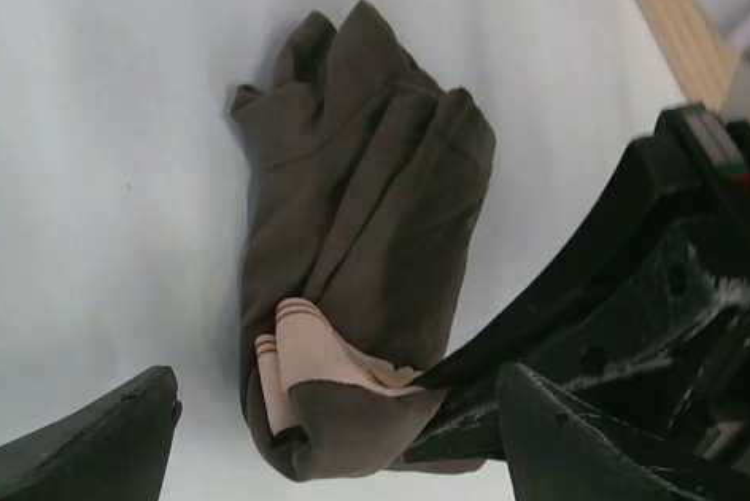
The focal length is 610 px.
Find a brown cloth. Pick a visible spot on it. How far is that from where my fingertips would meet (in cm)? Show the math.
Where the fingertips would meet: at (330, 382), depth: about 14.9 cm
Brown cloth: at (377, 156), depth: about 22.9 cm
Ahead = object depth - fingertip depth = 22.9 - 14.9 = 8.0 cm
Right of the fingertips: about 1.7 cm
Down from the fingertips: about -7.5 cm
Distance = sqrt(ahead^2 + right^2 + down^2) = sqrt(8.0^2 + 1.7^2 + (-7.5)^2) = 11.1 cm
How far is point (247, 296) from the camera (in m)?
0.215
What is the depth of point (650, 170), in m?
0.153
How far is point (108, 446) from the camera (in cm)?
10.5
